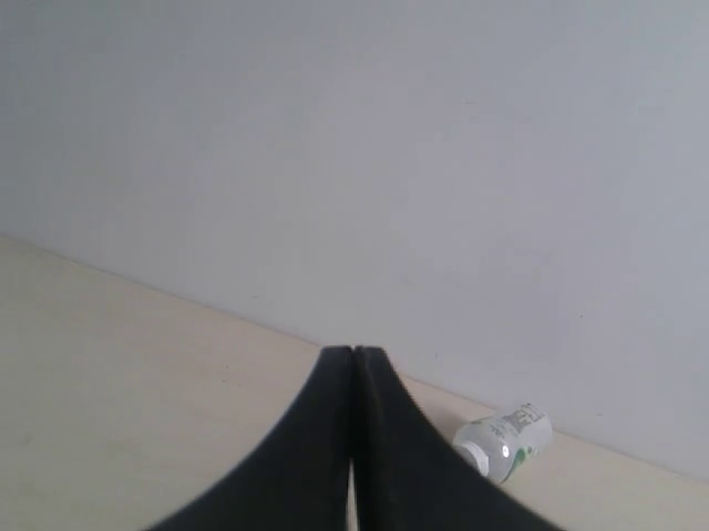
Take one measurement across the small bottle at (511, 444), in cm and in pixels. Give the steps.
True size: about 5.9 cm
Opposite edges: (489, 417), (524, 460)
Size in the image = sqrt((524 - 489)^2 + (460 - 417)^2) = 55 px
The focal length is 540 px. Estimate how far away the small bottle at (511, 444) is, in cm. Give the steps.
Distance from the camera = focal length * true size / size in the image = 540 * 5.9 / 55 = 57.9 cm
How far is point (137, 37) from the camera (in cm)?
60.1
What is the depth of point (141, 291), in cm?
67.6
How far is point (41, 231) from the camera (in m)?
0.674
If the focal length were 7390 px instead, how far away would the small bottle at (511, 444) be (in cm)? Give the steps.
Distance from the camera = focal length * true size / size in the image = 7390 * 5.9 / 55 = 792.7 cm
